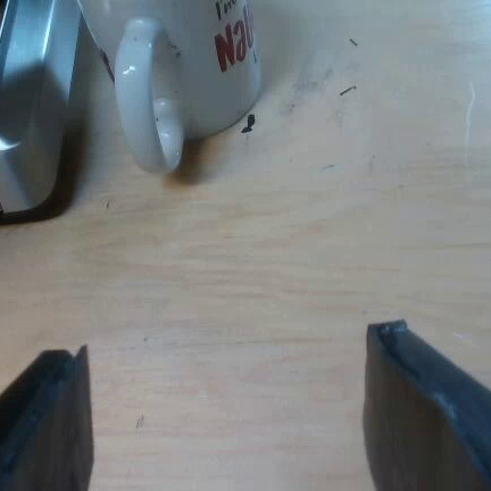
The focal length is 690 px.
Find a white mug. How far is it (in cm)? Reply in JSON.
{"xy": [165, 25], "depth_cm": 30.8}
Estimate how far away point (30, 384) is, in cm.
10.2
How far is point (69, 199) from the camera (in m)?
0.367
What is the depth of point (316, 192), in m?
0.341
